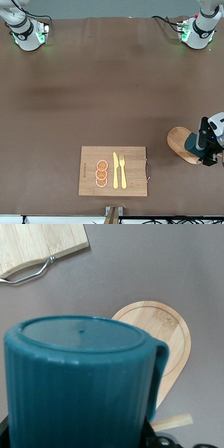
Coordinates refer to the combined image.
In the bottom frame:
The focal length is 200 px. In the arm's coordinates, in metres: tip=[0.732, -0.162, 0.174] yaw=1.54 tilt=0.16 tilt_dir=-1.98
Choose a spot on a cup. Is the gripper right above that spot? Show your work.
Cup: at (78, 391)
Where the gripper would land: (99, 380)
Offset right in the picture ≈ 0.020 m, ignoring height (the point only appears left of the landing spot because of the viewpoint)
Offset up in the picture ≈ 0.047 m, ignoring height (the point only appears below the landing spot because of the viewpoint)
Picture right, in the arm's axes = (cos(yaw), sin(yaw)) = (cos(1.54), sin(1.54)) = (0.031, 1.000)
Picture up, in the arm's axes = (-sin(yaw), cos(yaw)) = (-1.000, 0.031)
Move = offset right × picture right + offset up × picture up = 0.020 × (0.031, 1.000) + 0.047 × (-1.000, 0.031) = (-0.046, 0.021) m
New position = tip + move = (0.732, -0.162) + (-0.046, 0.021) = (0.686, -0.141) m
Length of the move = √((-0.046)² + 0.021²) = 0.051 m
Lined up (within 0.02 m)? 0.051 ≥ 0.02, so no
